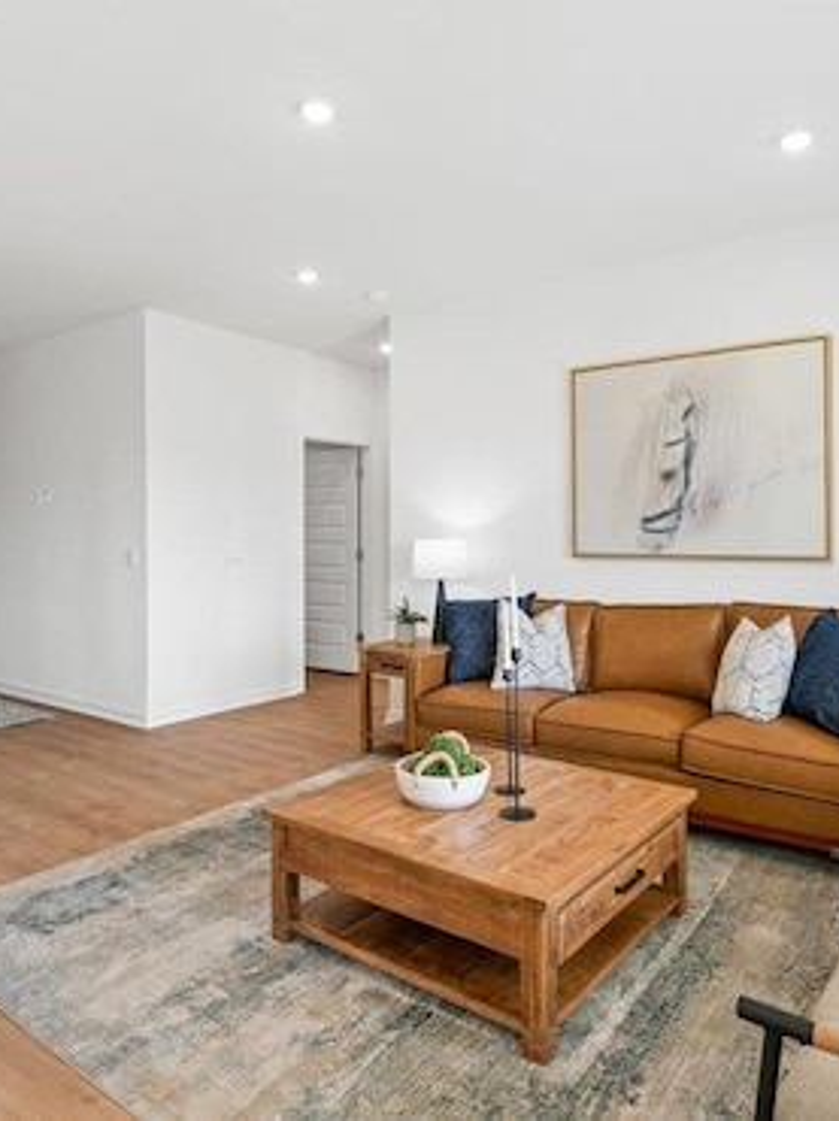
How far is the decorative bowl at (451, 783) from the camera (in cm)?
245.7
